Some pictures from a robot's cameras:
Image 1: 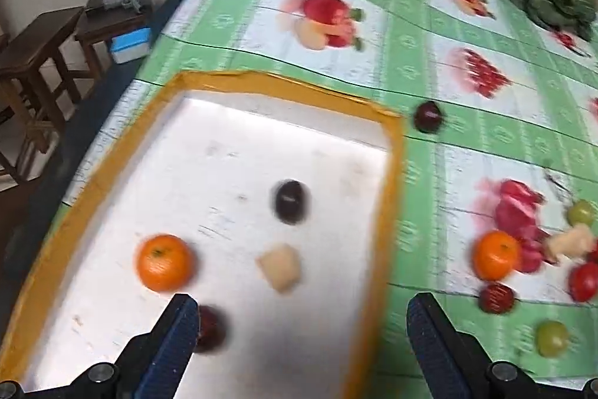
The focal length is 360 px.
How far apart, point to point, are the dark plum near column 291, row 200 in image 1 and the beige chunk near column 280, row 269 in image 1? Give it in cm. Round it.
5
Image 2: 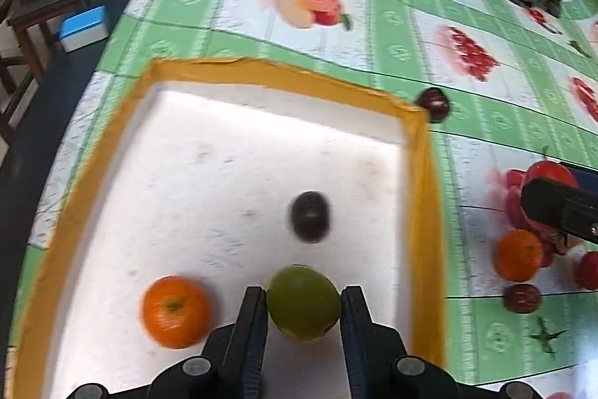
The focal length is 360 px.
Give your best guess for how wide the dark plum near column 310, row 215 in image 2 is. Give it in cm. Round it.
2
